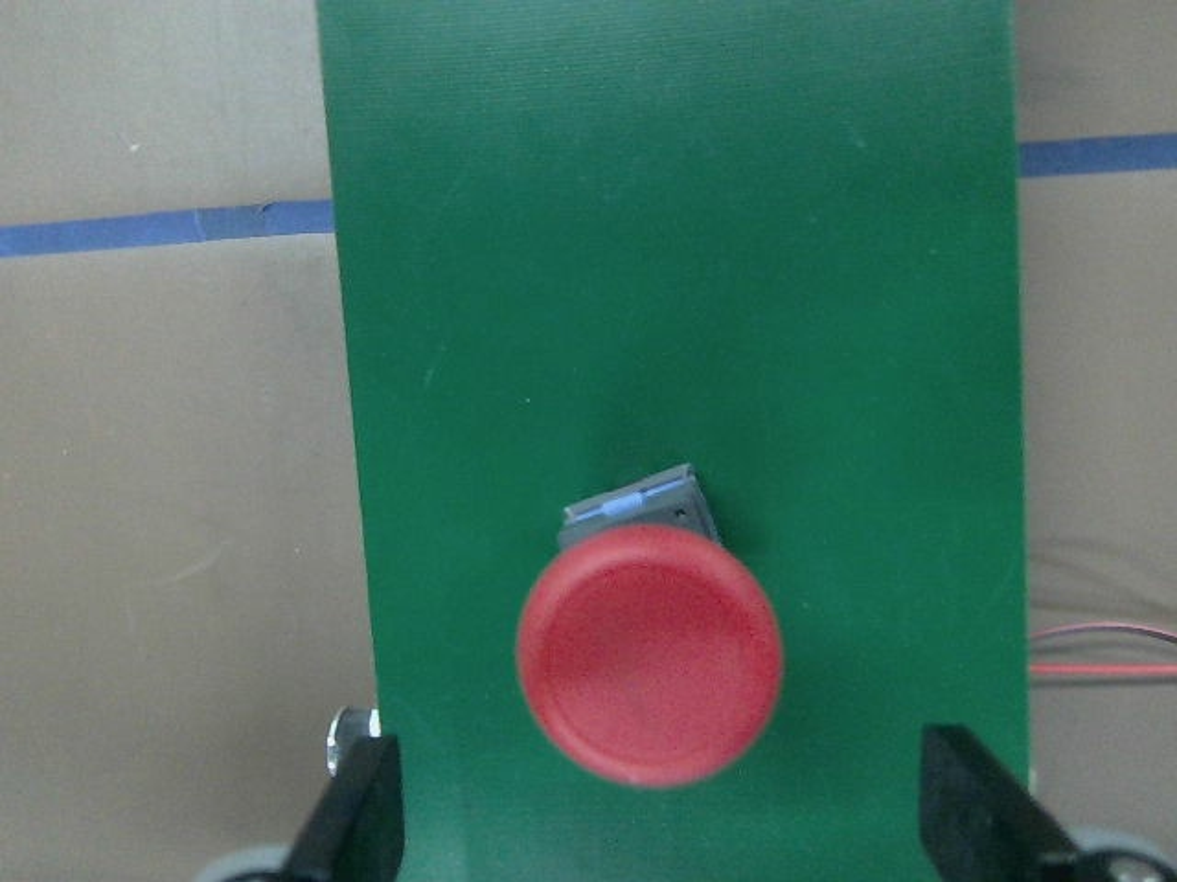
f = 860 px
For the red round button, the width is 0.05 m.
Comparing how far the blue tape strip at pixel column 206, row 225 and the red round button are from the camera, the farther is the blue tape strip.
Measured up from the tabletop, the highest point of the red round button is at 0.12 m.
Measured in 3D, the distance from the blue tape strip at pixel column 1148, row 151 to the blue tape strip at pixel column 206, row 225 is 0.28 m.
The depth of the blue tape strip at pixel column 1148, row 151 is 0.24 m.
